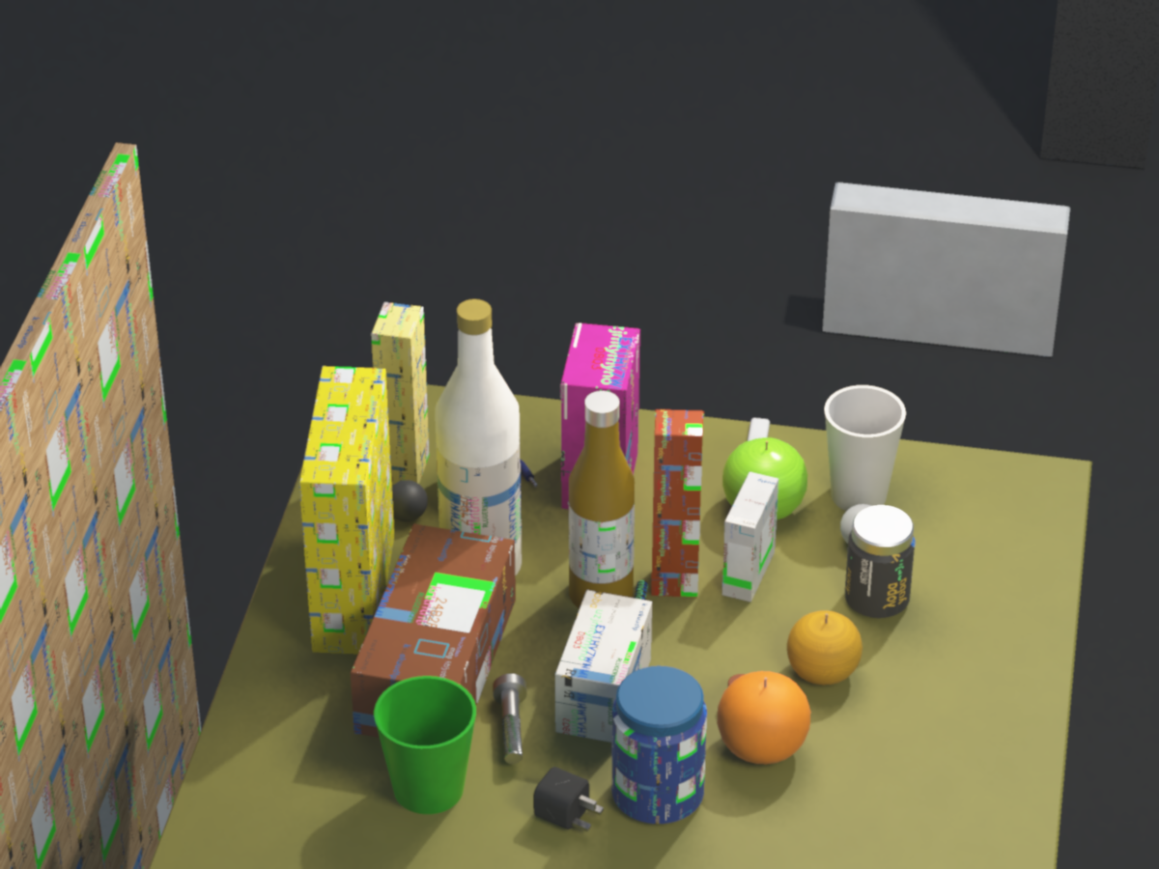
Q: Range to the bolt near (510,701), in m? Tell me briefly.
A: It's 2.79 m away.
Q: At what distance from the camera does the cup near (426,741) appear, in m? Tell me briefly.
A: Depth: 2.75 m.
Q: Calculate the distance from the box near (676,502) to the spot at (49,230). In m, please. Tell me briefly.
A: My estimate is 2.01 m.
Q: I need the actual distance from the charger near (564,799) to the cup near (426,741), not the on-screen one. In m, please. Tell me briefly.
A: About 0.14 m.
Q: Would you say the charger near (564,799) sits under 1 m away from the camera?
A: No.
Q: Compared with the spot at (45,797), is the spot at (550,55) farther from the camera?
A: Yes.
